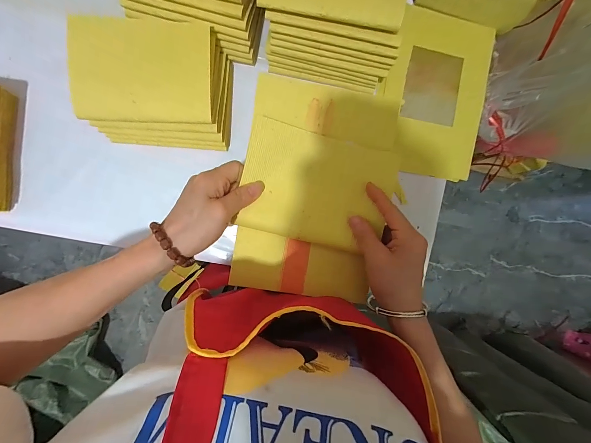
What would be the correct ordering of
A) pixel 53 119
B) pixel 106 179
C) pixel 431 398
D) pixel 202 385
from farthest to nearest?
pixel 106 179 → pixel 53 119 → pixel 431 398 → pixel 202 385

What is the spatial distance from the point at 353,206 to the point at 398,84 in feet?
0.809

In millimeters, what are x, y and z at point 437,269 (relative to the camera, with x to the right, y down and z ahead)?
(721, 245, 1396)

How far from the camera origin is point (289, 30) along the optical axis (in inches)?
12.99

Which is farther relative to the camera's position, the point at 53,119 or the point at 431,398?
the point at 53,119

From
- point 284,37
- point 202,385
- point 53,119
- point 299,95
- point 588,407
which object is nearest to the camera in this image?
point 202,385

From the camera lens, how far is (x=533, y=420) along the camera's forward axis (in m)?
0.691

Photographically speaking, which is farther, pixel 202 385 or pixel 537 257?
pixel 537 257

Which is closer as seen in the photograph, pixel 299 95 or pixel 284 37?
pixel 299 95

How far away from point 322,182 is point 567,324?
1964 mm

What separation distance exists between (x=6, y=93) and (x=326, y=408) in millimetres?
525

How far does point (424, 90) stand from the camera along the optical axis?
0.422 metres

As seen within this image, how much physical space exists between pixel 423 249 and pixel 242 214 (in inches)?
7.32

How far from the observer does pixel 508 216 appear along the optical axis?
54.68 inches

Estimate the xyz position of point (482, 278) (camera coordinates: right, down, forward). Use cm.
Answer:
(97.1, 29.5, 142.8)

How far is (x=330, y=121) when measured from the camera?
302mm

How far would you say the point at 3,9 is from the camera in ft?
1.325

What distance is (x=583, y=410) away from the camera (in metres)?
0.922

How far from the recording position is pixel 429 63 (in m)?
0.416

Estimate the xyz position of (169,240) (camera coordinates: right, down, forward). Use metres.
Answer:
(-0.108, 0.017, 0.237)

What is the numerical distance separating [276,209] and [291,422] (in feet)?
0.610

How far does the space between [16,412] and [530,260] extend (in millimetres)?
1951

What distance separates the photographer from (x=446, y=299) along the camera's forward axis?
4.739ft
